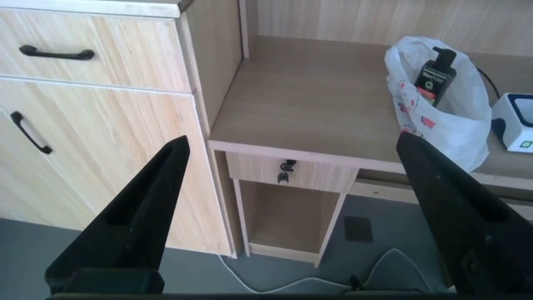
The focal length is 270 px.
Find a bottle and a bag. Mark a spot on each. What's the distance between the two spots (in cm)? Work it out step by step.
Bottle: pixel (437, 73), depth ≈ 51.0 cm
Bag: pixel (452, 126), depth ≈ 39.0 cm
Offset across the image ≈ 12.5 cm
Depth offset = 51.0 − 39.0 = 12.0 cm
Total distance = √(offset across the image² + depth offset²) = √(12.5² + 12.0²) = 17.3 cm
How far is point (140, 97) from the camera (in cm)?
45.3
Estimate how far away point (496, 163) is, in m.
0.481
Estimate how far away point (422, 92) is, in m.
0.545
